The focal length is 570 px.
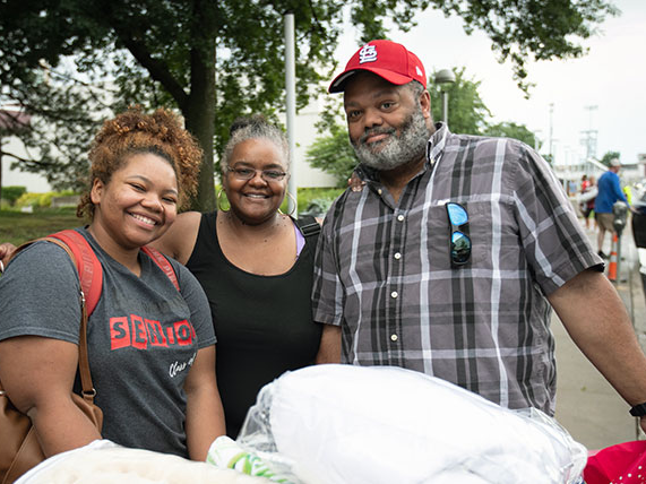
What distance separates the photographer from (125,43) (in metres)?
10.7

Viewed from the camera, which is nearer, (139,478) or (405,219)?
(139,478)

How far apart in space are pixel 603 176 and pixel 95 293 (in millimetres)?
12470

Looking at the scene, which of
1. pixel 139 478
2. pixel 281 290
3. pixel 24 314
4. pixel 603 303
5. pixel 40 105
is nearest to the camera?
pixel 139 478

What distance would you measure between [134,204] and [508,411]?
4.15 feet

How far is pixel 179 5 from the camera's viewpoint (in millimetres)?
9880

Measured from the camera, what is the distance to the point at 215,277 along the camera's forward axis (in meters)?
2.45

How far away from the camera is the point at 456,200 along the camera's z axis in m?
1.89

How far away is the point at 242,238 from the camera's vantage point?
2601 mm

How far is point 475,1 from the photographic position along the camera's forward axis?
12.9 meters

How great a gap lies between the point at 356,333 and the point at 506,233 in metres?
0.59

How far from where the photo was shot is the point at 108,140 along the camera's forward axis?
6.23ft

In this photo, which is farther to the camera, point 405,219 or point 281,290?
point 281,290

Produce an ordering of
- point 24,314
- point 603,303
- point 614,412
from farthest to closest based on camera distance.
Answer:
point 614,412
point 603,303
point 24,314

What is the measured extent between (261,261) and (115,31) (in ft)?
28.9

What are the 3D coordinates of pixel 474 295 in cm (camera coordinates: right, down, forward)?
(47, 17, 180)

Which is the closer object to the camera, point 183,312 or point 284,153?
point 183,312

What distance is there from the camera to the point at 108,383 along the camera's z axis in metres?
1.61

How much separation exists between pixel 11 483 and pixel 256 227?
1.51 metres

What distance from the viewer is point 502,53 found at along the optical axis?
44.6ft

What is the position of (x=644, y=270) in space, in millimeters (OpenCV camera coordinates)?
(6830, 615, 12642)

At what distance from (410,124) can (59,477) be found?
154 cm

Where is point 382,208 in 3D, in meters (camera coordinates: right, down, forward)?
(0.21, -0.12, 2.04)
